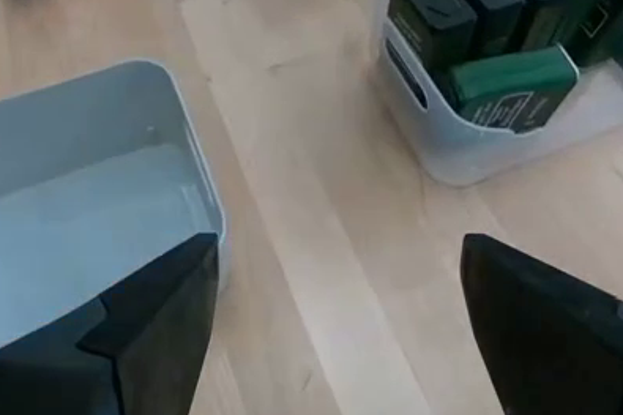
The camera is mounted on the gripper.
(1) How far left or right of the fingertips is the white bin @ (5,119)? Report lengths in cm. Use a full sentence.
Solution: The arm's lateral step to align the jaws with the white bin @ (5,119) is 17.8 cm to the left.
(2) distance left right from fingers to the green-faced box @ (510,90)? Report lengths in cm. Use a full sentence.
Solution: The lateral offset of the green-faced box @ (510,90) from the gripper fingertips is 12.1 cm to the right.
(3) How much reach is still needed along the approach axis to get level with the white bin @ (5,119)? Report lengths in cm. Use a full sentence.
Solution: Along the gripper's pointing direction, the white bin @ (5,119) lies ahead of the fingertips by 18.8 cm.
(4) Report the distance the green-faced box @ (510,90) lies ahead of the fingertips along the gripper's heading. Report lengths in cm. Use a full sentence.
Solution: The axial distance from the jaws to the green-faced box @ (510,90) is 20.9 cm.
